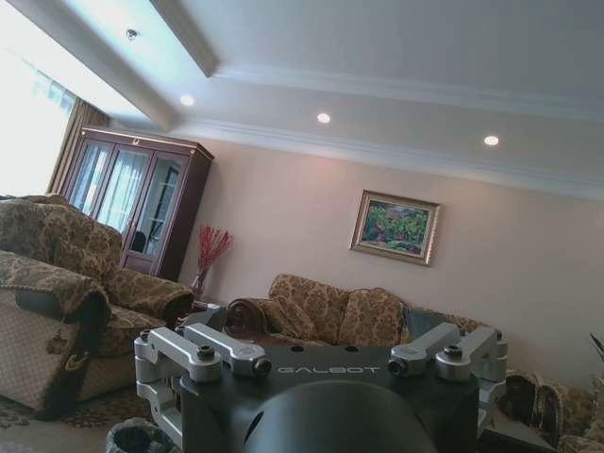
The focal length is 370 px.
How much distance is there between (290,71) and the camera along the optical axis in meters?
3.113

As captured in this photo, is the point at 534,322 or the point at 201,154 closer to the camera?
the point at 534,322

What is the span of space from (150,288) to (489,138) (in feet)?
9.826

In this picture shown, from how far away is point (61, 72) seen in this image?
3561 millimetres

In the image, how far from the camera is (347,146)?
12.900ft

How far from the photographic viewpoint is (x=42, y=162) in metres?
3.977

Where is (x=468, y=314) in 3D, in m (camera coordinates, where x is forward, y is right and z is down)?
(3.370, 1.570, 0.789)

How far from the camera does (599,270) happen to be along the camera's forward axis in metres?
3.219

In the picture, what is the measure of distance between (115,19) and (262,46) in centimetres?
113.3

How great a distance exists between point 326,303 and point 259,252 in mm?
958

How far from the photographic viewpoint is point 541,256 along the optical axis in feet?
10.974

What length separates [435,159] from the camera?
3.720 m

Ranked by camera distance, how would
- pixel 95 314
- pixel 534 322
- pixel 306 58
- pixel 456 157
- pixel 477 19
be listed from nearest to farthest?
1. pixel 95 314
2. pixel 477 19
3. pixel 306 58
4. pixel 534 322
5. pixel 456 157

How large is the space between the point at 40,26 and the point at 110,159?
4.880 ft

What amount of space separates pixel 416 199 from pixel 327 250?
1016mm

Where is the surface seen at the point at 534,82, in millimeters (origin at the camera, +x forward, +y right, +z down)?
(2513, 1631, -1009)

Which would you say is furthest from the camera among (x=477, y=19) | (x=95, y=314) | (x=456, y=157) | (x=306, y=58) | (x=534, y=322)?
(x=456, y=157)

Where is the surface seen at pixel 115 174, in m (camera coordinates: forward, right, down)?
(4.049, -2.009, -0.606)

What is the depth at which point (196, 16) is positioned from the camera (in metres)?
2.694

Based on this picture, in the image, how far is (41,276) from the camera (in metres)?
1.607

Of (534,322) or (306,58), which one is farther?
(534,322)

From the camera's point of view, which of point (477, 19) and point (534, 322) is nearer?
point (477, 19)

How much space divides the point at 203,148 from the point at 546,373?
3849mm
